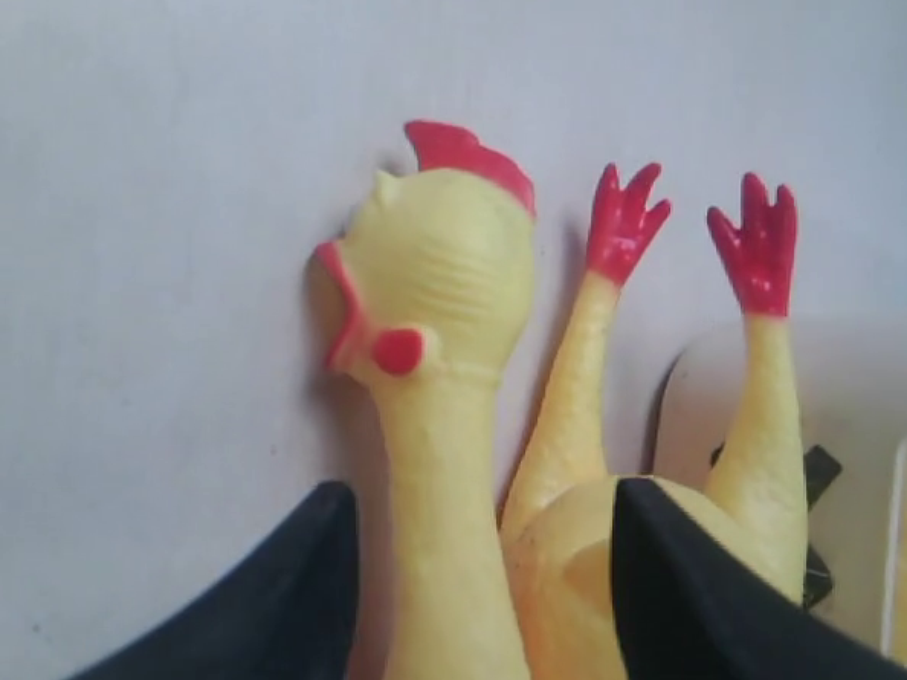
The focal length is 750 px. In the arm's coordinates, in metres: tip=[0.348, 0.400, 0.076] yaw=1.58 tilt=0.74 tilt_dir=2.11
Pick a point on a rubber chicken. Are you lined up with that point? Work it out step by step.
Rubber chicken: at (752, 506)
Going straight down, the gripper lands at: (247, 450)
Gap right in the image ≈ 0.129 m
Gap up in the image ≈ -0.019 m
Image right, in the arm's axes = (cos(yaw), sin(yaw)) = (cos(1.58), sin(1.58)) = (-0.009, 1.000)
Image up, in the arm's axes = (-sin(yaw), cos(yaw)) = (-1.000, -0.009)
Move = gap right · image right + gap up · image up = 0.129 · (-0.009, 1.000) + (-0.019) · (-1.000, -0.009) = (0.018, 0.129) m
New position = tip + move = (0.348, 0.400) + (0.018, 0.129) = (0.366, 0.529) m
Length of the move = √(0.018² + 0.129²) = 0.130 m
Lined up (within 0.02 m)? 0.130 ≥ 0.02, so no
